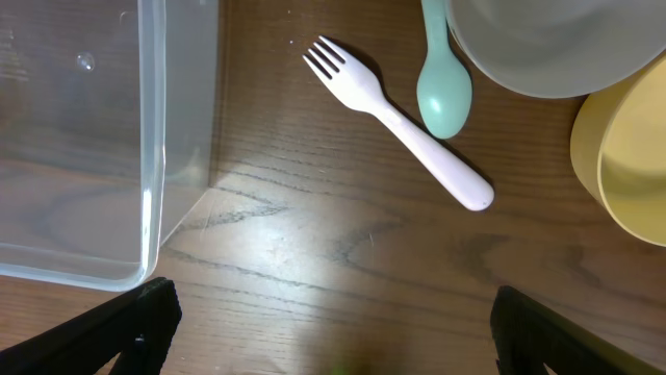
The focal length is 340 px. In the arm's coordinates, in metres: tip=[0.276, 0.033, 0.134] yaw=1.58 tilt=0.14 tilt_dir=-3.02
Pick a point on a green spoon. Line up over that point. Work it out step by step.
Green spoon: at (444, 82)
Spot straight below the gripper: (334, 175)
Gap right in the image ~ 0.067 m
Gap up in the image ~ 0.061 m
Image right, in the arm's axes = (cos(yaw), sin(yaw)) = (cos(1.58), sin(1.58)) = (-0.009, 1.000)
Image up, in the arm's axes = (-sin(yaw), cos(yaw)) = (-1.000, -0.009)
Move = gap right * image right + gap up * image up = 0.067 * (-0.009, 1.000) + 0.061 * (-1.000, -0.009) = (-0.062, 0.066) m
Goal = tip + move = (0.276, 0.033) + (-0.062, 0.066) = (0.214, 0.099) m
Distance to move = sqrt((-0.062)**2 + 0.066**2) = 0.091 m
Lined up before moving (within 0.02 m)? 0.091 >= 0.02, so no
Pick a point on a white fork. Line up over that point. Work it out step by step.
White fork: at (352, 83)
Spot straight below the gripper: (334, 175)
Gap right in the image ~ 0.011 m
Gap up in the image ~ 0.061 m
Image right, in the arm's axes = (cos(yaw), sin(yaw)) = (cos(1.58), sin(1.58)) = (-0.009, 1.000)
Image up, in the arm's axes = (-sin(yaw), cos(yaw)) = (-1.000, -0.009)
Move = gap right * image right + gap up * image up = 0.011 * (-0.009, 1.000) + 0.061 * (-1.000, -0.009) = (-0.061, 0.010) m
Goal = tip + move = (0.276, 0.033) + (-0.061, 0.010) = (0.215, 0.043) m
Distance to move = sqrt((-0.061)**2 + 0.010**2) = 0.062 m
Lined up before moving (within 0.02 m)? 0.062 >= 0.02, so no
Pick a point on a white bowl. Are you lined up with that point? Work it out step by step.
White bowl: at (556, 48)
Spot straight below the gripper: (334, 175)
Gap right in the image ~ 0.133 m
Gap up in the image ~ 0.082 m
Image right, in the arm's axes = (cos(yaw), sin(yaw)) = (cos(1.58), sin(1.58)) = (-0.009, 1.000)
Image up, in the arm's axes = (-sin(yaw), cos(yaw)) = (-1.000, -0.009)
Move = gap right * image right + gap up * image up = 0.133 * (-0.009, 1.000) + 0.082 * (-1.000, -0.009) = (-0.083, 0.132) m
Goal = tip + move = (0.276, 0.033) + (-0.083, 0.132) = (0.193, 0.165) m
Distance to move = sqrt((-0.083)**2 + 0.132**2) = 0.156 m
Lined up (within 0.02 m)? 0.156 >= 0.02, so no
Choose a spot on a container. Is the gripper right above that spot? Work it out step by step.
Container: at (109, 61)
Spot straight below the gripper: (334, 175)
Gap right in the image ~ -0.148 m
Gap up in the image ~ 0.075 m
Image right, in the arm's axes = (cos(yaw), sin(yaw)) = (cos(1.58), sin(1.58)) = (-0.009, 1.000)
Image up, in the arm's axes = (-sin(yaw), cos(yaw)) = (-1.000, -0.009)
Move = gap right * image right + gap up * image up = -0.148 * (-0.009, 1.000) + 0.075 * (-1.000, -0.009) = (-0.074, -0.149) m
Goal = tip + move = (0.276, 0.033) + (-0.074, -0.149) = (0.202, -0.116) m
Distance to move = sqrt((-0.074)**2 + (-0.149)**2) = 0.166 m
Lined up (within 0.02 m)? 0.166 >= 0.02, so no
